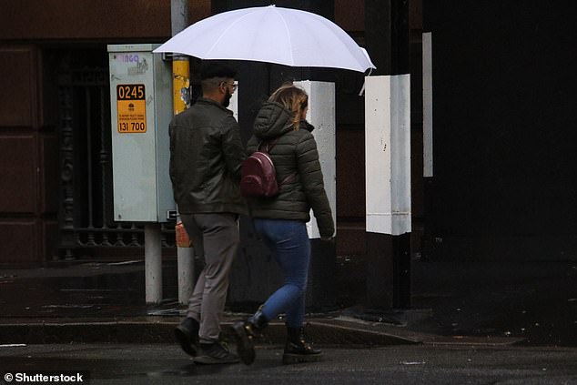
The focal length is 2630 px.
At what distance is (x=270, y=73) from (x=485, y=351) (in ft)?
11.0

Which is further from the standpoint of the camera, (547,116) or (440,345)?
(547,116)

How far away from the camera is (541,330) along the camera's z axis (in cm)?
1753

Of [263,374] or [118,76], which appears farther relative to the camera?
[118,76]

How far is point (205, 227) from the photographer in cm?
1567

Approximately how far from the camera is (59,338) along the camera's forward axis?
61.0ft

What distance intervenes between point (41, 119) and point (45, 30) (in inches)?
37.2

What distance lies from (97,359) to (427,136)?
8122 mm

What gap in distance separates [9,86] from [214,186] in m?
11.5

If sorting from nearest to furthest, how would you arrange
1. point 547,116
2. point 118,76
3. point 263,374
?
1. point 263,374
2. point 118,76
3. point 547,116

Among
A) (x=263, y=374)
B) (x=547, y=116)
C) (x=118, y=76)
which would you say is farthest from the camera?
(x=547, y=116)

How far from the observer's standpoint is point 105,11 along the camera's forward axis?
26.3 meters

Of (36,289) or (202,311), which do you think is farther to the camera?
(36,289)

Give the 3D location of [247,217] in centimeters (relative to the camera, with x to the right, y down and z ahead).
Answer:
(-30, 18, 1920)

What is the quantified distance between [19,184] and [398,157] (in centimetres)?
916

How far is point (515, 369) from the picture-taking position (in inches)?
581

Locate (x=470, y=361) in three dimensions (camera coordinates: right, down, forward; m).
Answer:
(1.07, 1.00, 15.45)

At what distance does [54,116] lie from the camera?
1069 inches

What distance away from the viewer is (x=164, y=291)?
2155 centimetres

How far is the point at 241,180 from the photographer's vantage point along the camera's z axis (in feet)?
50.2

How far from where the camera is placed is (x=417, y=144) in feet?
82.7

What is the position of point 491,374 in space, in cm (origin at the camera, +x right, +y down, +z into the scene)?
(111, 99, 1429)

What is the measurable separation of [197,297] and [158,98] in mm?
3803
